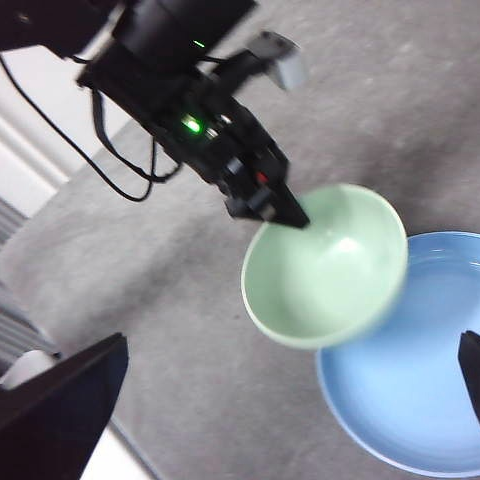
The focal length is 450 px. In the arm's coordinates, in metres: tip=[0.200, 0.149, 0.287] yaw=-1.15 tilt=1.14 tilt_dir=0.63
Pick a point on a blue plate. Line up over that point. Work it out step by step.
Blue plate: at (392, 385)
Where the gripper would land: below the picture
Error right in the picture: about -0.025 m
Error up in the picture: about 0.094 m
Picture right, in the arm's axes = (cos(yaw), sin(yaw)) = (cos(-1.15), sin(-1.15)) = (0.408, -0.913)
Picture up, in the arm's axes = (-sin(yaw), cos(yaw)) = (0.913, 0.408)
Move = error right * picture right + error up * picture up = -0.025 * (0.408, -0.913) + 0.094 * (0.913, 0.408) = (0.076, 0.061) m
Goal = tip + move = (0.200, 0.149) + (0.076, 0.061) = (0.276, 0.210) m
Length of the move = sqrt(0.076^2 + 0.061^2) = 0.097 m
Lined up before moving (within 0.02 m)? 0.097 >= 0.02, so no
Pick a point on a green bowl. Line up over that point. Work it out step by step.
Green bowl: at (319, 284)
Where the gripper would land: below the picture
Error right in the picture: about -0.068 m
Error up in the picture: about 0.177 m
Picture right, in the arm's axes = (cos(yaw), sin(yaw)) = (cos(-1.15), sin(-1.15)) = (0.408, -0.913)
Picture up, in the arm's axes = (-sin(yaw), cos(yaw)) = (0.913, 0.408)
Move = error right * picture right + error up * picture up = -0.068 * (0.408, -0.913) + 0.177 * (0.913, 0.408) = (0.134, 0.134) m
Goal = tip + move = (0.200, 0.149) + (0.134, 0.134) = (0.334, 0.283) m
Length of the move = sqrt(0.134^2 + 0.134^2) = 0.190 m
Lined up before moving (within 0.02 m)? 0.190 >= 0.02, so no
